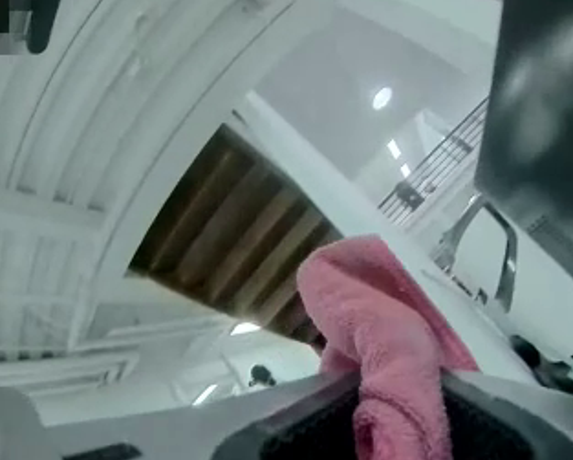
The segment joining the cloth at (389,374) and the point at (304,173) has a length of 4.1 ft.
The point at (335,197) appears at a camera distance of 3.9 ft.
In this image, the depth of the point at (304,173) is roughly 4.2 ft.
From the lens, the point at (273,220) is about 7.4 ft away.
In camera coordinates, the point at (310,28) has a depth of 4.9 ft.
